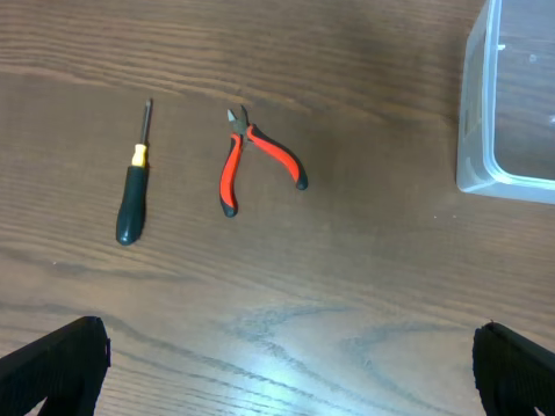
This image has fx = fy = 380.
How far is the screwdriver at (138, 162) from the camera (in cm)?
39.3
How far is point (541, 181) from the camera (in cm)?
25.1
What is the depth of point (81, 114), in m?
0.396
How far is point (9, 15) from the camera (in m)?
0.424
